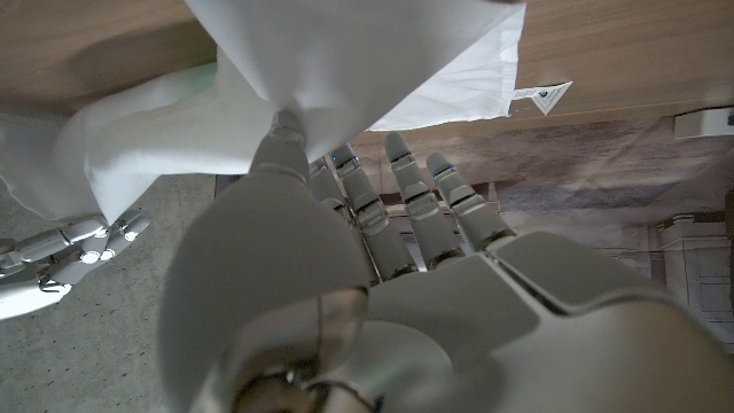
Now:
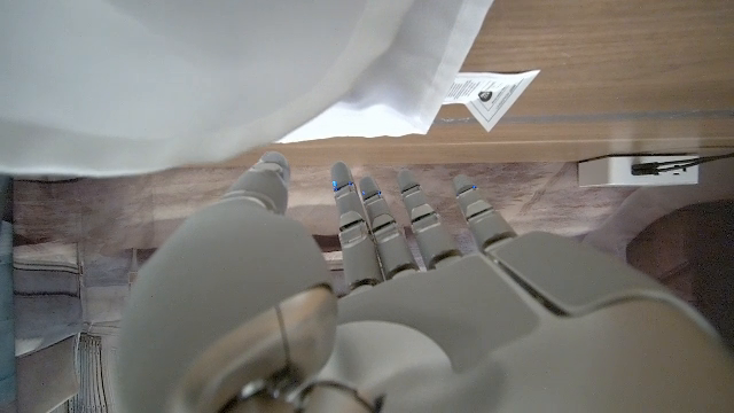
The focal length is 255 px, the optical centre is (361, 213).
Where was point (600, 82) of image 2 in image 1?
[623, 85]
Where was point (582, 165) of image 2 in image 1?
[678, 119]
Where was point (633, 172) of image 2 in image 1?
[730, 123]
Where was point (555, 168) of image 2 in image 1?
[648, 123]
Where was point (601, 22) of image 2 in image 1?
[595, 75]
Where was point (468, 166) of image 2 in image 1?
[555, 129]
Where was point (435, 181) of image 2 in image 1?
[522, 144]
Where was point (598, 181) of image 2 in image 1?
[693, 134]
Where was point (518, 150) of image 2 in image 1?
[598, 115]
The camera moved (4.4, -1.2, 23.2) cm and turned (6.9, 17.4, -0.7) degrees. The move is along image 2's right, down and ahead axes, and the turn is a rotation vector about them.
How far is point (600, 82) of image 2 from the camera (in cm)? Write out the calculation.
Same point in image 1: (623, 85)
Lens distortion: small, but non-square pixels can throw off triangulation
Depth ≈ 18.0 cm
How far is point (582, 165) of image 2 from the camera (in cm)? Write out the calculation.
Same point in image 1: (678, 119)
Lens distortion: small, but non-square pixels can throw off triangulation
Depth ≈ 49.4 cm
